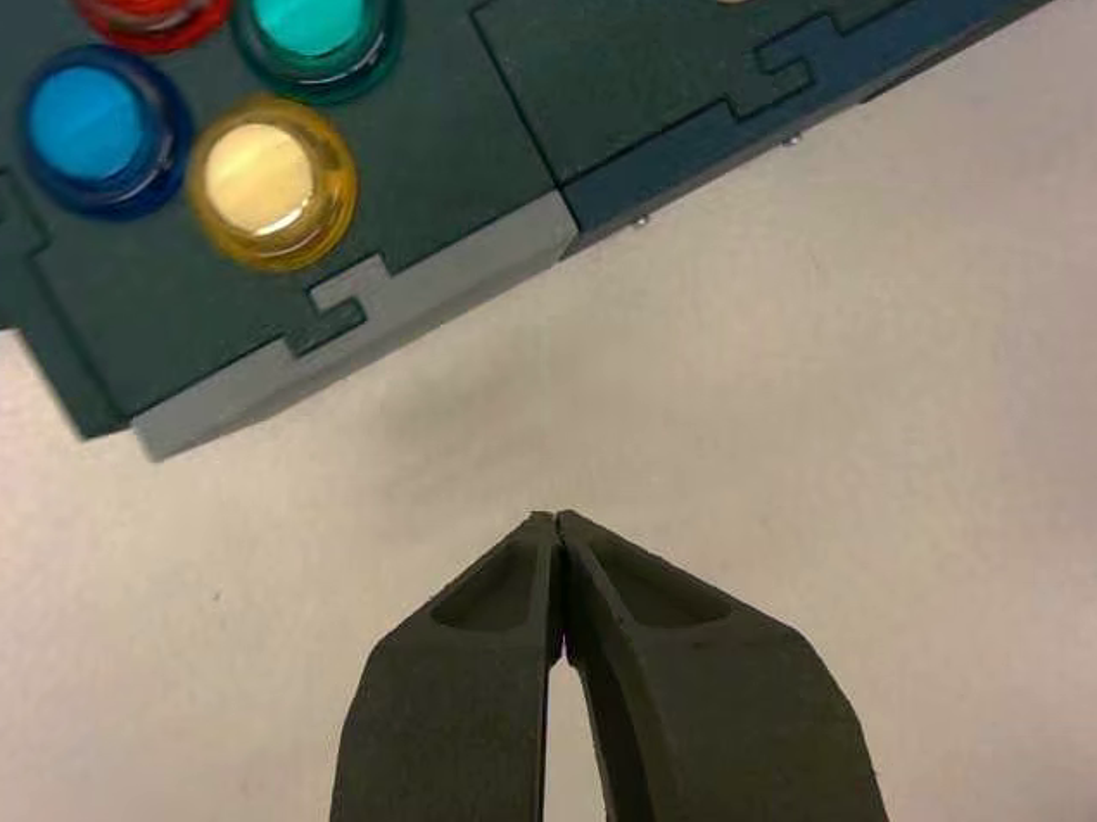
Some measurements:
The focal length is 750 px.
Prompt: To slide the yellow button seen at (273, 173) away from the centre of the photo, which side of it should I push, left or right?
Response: right

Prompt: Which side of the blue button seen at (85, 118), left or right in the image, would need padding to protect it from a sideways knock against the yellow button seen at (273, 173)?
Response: right

